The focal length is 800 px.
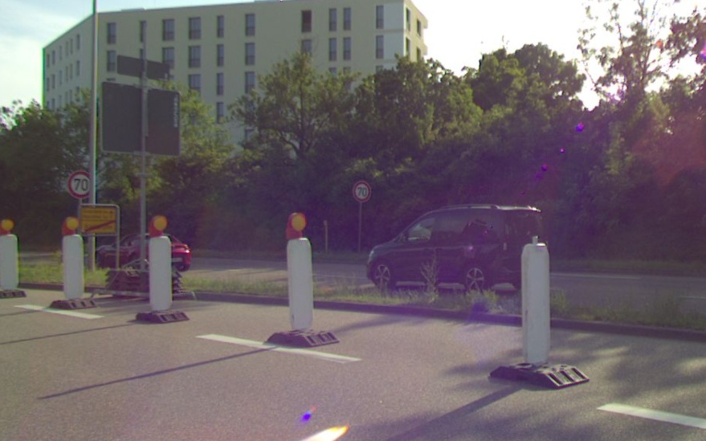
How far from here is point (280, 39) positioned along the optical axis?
82132 mm

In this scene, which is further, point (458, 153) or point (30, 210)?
point (30, 210)

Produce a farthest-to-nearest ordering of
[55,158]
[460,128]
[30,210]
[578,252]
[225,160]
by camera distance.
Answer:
[30,210] → [55,158] → [225,160] → [460,128] → [578,252]

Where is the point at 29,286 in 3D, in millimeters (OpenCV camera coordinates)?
(-6935, 1383, 19145)

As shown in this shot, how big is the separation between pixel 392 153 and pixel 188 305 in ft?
76.6

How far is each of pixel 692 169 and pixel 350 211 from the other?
45.2 ft

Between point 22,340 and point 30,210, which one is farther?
point 30,210

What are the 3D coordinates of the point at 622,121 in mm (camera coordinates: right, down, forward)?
(11060, -3959, 31622)

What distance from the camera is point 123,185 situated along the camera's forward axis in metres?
51.3

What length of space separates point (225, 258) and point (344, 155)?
7.13 m

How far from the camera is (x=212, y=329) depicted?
11.2 meters

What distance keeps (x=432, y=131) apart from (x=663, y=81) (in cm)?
1181

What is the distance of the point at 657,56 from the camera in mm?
35816

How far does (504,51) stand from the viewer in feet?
190

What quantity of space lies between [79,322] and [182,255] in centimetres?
1196

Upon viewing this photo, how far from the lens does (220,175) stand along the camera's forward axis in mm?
44410

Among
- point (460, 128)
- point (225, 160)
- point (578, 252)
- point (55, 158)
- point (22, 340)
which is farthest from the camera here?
point (55, 158)

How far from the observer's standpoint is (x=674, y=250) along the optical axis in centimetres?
2499

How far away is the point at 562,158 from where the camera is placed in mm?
27905

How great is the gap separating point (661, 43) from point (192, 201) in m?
25.3

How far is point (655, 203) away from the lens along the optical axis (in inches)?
1154

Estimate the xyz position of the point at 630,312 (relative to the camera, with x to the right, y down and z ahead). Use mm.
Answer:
(3857, 1257, 10747)

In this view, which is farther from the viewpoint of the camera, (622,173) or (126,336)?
(622,173)
